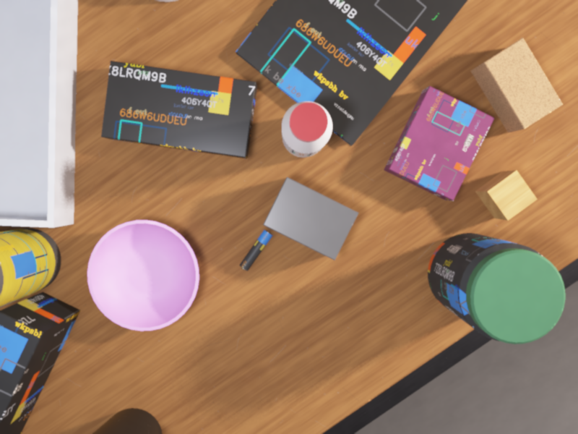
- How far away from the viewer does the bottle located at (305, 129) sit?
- 431 mm, roughly.
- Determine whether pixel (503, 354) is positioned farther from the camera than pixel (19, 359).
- Yep.
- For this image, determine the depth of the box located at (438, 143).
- 527 mm from the camera.
